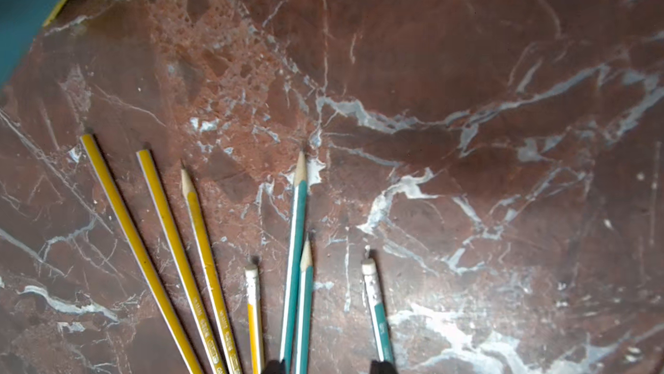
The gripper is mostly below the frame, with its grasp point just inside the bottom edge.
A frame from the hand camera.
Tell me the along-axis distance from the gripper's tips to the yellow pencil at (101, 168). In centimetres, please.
12.9 centimetres
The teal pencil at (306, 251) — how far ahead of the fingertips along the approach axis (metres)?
0.073 metres
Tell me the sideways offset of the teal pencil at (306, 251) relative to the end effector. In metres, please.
left by 0.012 metres
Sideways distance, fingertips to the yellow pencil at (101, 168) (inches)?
left by 5.8 inches
